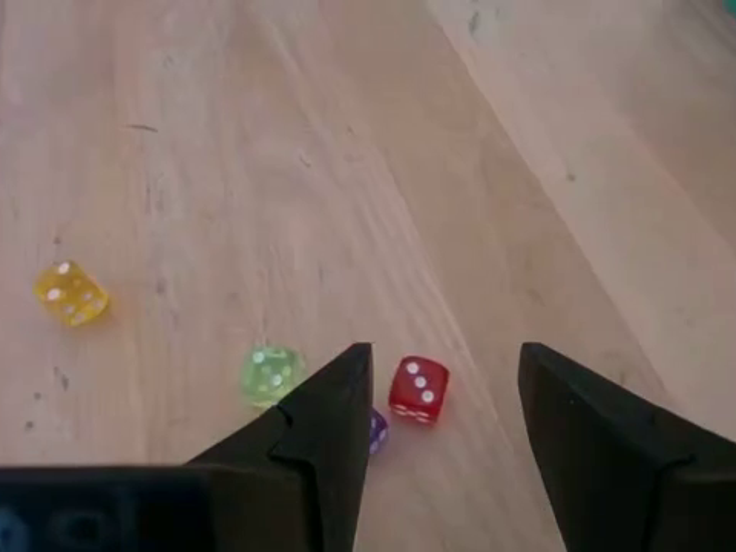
(1) What depth does the camera see pixel (29,195) at?
A) 0.182m B) 0.095m
Solution: A
(2) Given pixel (46,258) and pixel (546,82), return the one farther from the camera.
A) pixel (546,82) B) pixel (46,258)
Solution: A
(3) What's the difference between how far pixel (175,77) is and how far pixel (522,502) is from the camera?
A) 0.009m B) 0.088m C) 0.041m D) 0.019m
Solution: B
(4) Checking: how far is pixel (301,448) from my camera right now?
A) 0.040m B) 0.062m C) 0.098m D) 0.154m
Solution: B
(5) Estimate depth: pixel (611,492).
A) 0.031m B) 0.066m
Solution: B
